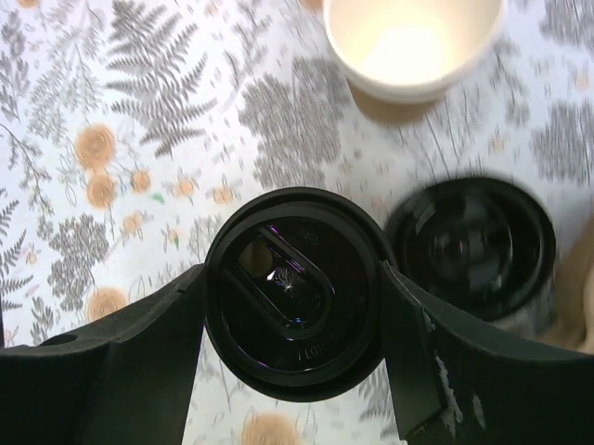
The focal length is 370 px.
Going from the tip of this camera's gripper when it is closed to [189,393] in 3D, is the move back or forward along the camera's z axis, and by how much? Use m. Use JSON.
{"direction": "back", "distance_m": 0.026}

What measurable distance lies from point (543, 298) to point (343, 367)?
18.8 cm

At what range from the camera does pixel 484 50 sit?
0.560 ft

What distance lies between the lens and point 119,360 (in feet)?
0.242

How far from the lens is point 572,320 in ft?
0.645

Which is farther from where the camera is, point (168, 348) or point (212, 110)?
point (212, 110)

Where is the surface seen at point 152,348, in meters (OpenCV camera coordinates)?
(-0.036, 0.030, 0.090)

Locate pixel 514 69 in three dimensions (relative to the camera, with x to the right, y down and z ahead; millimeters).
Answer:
(160, -116, 266)

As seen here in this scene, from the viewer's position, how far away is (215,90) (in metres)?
0.308

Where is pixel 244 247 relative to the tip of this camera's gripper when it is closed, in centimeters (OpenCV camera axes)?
(-2.0, -1.0, 0.1)

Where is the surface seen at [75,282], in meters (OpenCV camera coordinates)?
(-0.196, 0.049, 0.319)

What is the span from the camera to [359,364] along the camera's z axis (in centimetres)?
14.4

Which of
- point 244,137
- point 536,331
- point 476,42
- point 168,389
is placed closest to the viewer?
point 168,389

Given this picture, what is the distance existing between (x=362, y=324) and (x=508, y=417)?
8.1cm

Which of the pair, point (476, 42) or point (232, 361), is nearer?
point (232, 361)

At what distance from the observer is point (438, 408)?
0.086 metres

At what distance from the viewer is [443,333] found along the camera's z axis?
8.4cm

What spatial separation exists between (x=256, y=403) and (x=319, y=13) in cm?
31.7

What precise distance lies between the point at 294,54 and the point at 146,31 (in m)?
0.140

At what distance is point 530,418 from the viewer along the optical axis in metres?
0.056

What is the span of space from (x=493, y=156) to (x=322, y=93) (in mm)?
137

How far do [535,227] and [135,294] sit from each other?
295 mm

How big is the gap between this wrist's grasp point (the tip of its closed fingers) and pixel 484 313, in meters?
0.129

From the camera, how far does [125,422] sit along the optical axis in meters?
0.077

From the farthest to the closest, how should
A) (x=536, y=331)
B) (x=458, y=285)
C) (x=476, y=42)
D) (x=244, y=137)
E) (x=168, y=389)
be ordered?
(x=244, y=137), (x=536, y=331), (x=458, y=285), (x=476, y=42), (x=168, y=389)

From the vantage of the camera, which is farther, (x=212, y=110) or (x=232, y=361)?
(x=212, y=110)

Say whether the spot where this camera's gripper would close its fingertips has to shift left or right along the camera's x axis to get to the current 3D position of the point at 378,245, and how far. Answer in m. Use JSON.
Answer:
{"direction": "right", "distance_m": 0.034}
